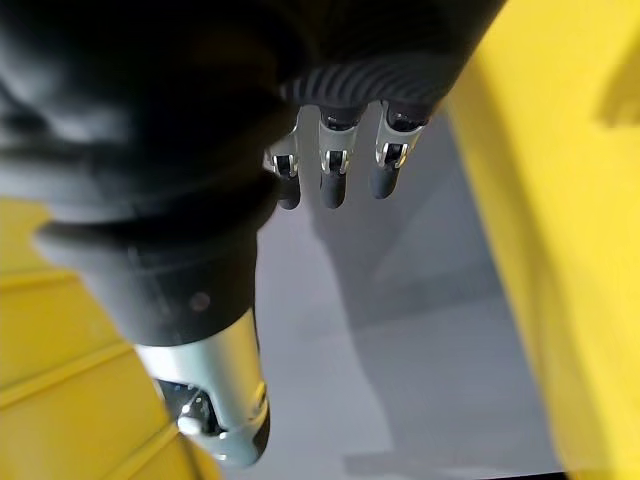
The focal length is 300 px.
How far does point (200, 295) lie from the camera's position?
7.1 centimetres

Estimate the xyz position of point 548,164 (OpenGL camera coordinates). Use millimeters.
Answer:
(146, 55, -187)

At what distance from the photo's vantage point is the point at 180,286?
0.067m

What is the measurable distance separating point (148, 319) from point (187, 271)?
0.017 metres

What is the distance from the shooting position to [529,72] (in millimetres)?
176

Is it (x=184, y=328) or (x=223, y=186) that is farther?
(x=184, y=328)

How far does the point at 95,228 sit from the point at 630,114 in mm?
197

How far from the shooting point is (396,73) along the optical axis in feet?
0.244

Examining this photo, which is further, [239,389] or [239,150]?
[239,389]

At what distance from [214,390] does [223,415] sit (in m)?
0.013

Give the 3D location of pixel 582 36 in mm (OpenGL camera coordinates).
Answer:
(124, 100, -135)

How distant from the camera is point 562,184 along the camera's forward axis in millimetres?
182

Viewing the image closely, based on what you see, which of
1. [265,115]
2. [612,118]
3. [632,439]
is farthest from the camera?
[632,439]

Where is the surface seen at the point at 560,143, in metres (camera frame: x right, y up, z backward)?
(0.140, 0.062, -0.170)

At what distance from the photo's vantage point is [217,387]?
93 millimetres

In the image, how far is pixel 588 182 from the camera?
0.162m

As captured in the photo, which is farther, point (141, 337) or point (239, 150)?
point (141, 337)

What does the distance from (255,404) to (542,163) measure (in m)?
0.217

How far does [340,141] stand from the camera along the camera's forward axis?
17.2cm

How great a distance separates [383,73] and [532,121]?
0.168 meters

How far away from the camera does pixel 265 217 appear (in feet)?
0.230

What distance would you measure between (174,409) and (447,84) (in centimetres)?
12.0

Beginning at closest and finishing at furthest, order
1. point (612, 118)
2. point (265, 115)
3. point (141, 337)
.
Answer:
point (265, 115) → point (141, 337) → point (612, 118)
